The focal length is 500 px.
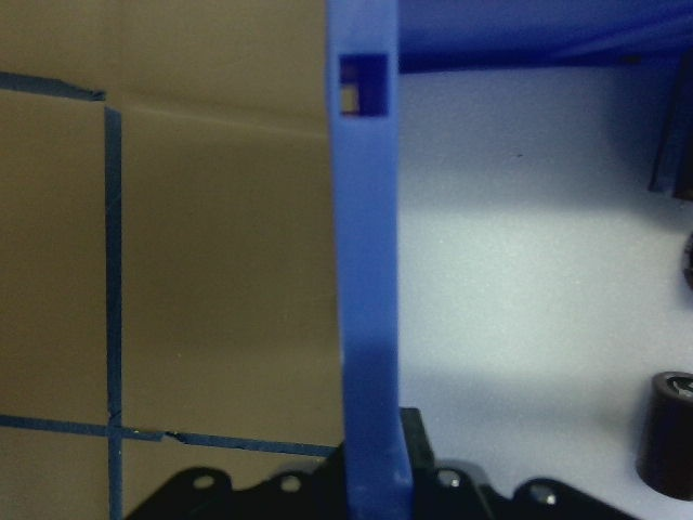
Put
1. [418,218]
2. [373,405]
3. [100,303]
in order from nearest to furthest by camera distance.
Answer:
[373,405] → [418,218] → [100,303]

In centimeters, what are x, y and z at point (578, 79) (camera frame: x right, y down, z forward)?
(12.2, -9.6, 26.7)

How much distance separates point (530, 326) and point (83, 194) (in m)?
0.290

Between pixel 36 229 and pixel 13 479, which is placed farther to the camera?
pixel 13 479

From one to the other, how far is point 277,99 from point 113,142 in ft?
0.343

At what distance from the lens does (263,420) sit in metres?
0.368

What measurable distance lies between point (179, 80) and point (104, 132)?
0.057 m

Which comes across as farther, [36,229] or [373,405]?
[36,229]

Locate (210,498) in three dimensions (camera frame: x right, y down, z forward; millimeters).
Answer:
(-30, 51, 106)

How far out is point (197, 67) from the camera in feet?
0.969

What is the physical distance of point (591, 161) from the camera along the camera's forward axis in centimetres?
27.8

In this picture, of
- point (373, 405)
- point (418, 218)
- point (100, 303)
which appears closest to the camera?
point (373, 405)

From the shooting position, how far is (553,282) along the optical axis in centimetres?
29.9

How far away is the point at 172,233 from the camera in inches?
12.76

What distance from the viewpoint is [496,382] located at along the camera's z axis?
0.319 metres

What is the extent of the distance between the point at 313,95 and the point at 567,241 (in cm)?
17.3

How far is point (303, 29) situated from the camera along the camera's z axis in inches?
11.48

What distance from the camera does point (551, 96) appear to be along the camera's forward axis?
26.9 cm

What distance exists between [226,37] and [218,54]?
0.036 ft

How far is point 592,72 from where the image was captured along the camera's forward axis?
0.874 feet

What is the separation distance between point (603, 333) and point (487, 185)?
117 mm

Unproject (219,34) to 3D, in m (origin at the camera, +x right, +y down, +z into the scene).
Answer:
(-0.076, -0.131, 0.290)
